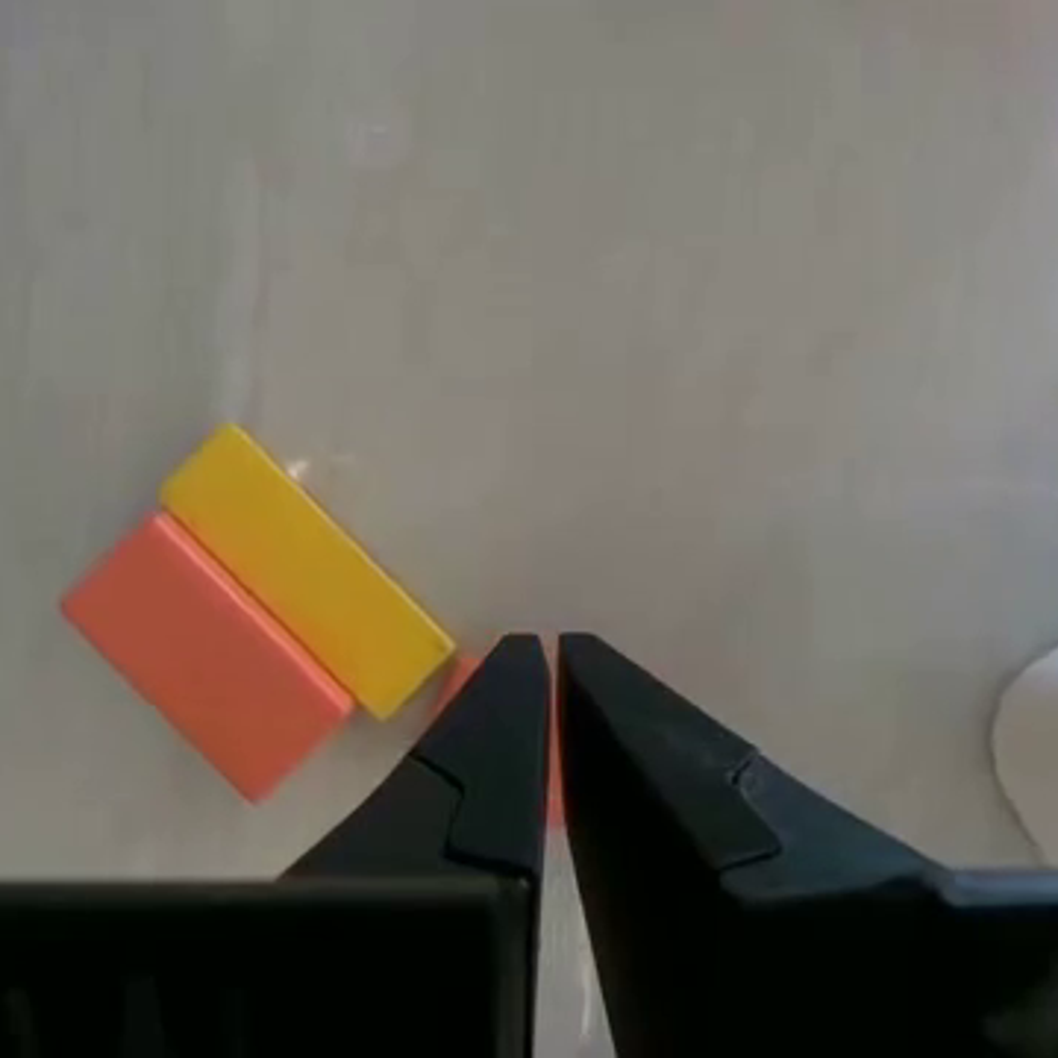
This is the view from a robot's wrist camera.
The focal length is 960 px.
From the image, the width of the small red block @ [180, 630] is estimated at 3.0 centimeters.
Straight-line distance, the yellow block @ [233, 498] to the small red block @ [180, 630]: 3.2 centimeters.
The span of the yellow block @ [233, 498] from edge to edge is 2.5 centimeters.
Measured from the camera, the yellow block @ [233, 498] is 21.7 centimeters away.
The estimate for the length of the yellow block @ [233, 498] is 7.3 centimeters.
